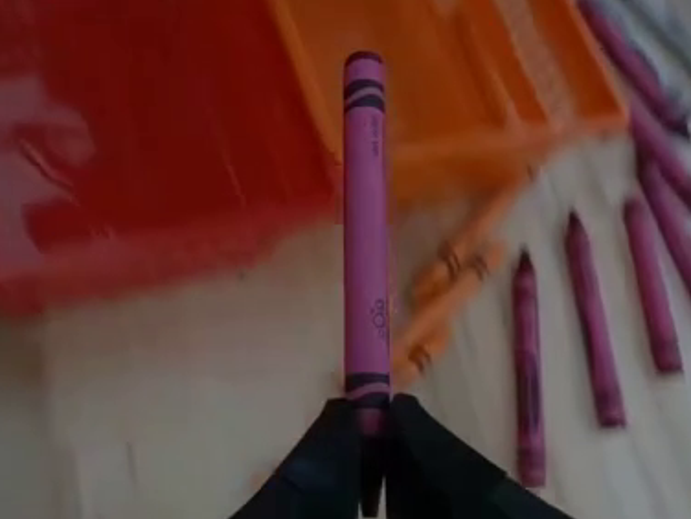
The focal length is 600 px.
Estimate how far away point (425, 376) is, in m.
0.21
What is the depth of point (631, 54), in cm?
28.7
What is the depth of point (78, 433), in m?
0.18
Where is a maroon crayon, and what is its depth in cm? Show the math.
Position in the image: (585, 282)
Endpoints: (572, 210), (613, 425)
Apparent span = sqrt((613 - 572)**2 + (425 - 210)**2) = 219 px
Actual span ~ 9.0 cm
Distance = focal length * actual span / apparent span = 600 * 9.0 / 219 = 24.7 cm
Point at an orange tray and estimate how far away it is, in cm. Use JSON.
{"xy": [498, 80], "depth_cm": 24.8}
